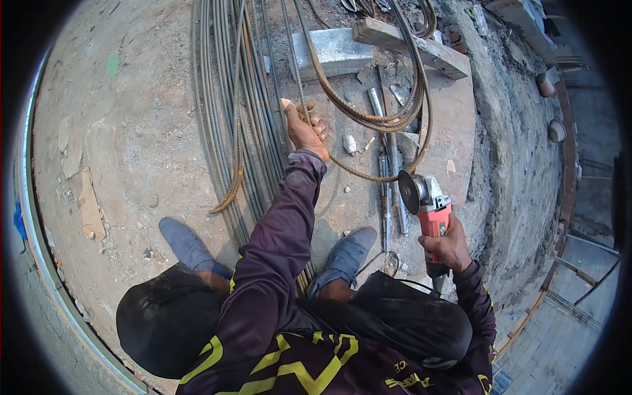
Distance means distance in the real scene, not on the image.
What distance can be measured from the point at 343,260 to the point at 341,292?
95 millimetres

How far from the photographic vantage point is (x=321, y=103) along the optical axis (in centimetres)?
49.1

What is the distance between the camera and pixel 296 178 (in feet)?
1.096

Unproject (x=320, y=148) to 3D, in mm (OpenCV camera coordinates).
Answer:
(3, -99, 359)

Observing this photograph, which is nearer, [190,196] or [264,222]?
[264,222]

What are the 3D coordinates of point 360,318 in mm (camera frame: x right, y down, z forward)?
(79, 219, 333)

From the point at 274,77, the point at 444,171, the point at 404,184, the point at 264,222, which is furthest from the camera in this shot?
the point at 444,171

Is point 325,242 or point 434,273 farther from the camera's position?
point 325,242

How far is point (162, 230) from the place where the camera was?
16.82 inches

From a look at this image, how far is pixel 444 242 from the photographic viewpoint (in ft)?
1.035

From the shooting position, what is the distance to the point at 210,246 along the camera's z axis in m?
0.507

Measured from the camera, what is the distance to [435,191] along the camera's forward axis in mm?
319

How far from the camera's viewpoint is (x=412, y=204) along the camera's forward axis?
33.9 centimetres

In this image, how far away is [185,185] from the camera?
1.499 ft

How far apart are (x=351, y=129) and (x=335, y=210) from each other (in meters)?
0.236

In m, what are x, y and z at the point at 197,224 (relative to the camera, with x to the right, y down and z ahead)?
(-0.335, 0.059, 0.488)

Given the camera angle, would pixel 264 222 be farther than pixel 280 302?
Yes

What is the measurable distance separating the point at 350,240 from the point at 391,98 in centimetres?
45.3

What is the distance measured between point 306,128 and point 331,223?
1.047 feet

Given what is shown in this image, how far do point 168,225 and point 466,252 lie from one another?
69.8 centimetres

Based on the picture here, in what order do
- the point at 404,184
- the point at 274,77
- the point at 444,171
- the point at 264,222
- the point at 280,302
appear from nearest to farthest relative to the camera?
the point at 280,302
the point at 264,222
the point at 404,184
the point at 274,77
the point at 444,171

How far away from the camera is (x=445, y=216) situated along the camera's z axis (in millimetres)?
327

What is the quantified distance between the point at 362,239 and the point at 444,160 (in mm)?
353
